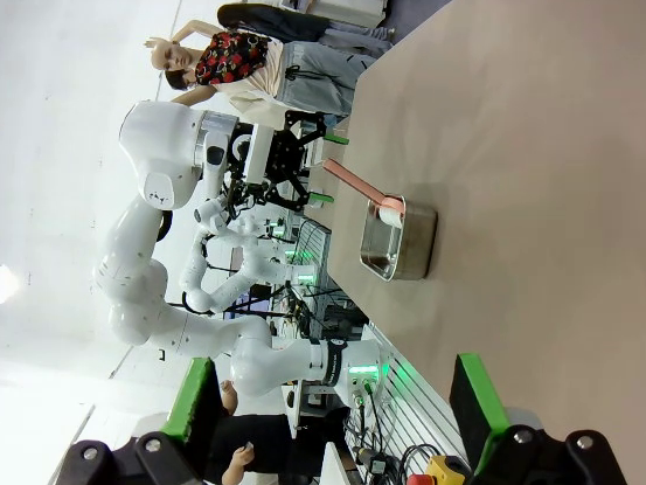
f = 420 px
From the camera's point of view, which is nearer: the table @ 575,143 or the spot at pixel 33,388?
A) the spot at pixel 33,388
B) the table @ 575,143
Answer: B)
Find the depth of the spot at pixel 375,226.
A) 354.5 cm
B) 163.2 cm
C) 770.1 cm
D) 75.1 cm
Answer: D)
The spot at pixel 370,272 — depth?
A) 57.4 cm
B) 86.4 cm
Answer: B)
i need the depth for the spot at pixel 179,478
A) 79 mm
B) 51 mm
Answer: A)
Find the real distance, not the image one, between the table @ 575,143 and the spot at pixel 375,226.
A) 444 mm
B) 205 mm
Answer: A)
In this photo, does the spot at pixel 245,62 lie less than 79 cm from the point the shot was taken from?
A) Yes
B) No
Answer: B)
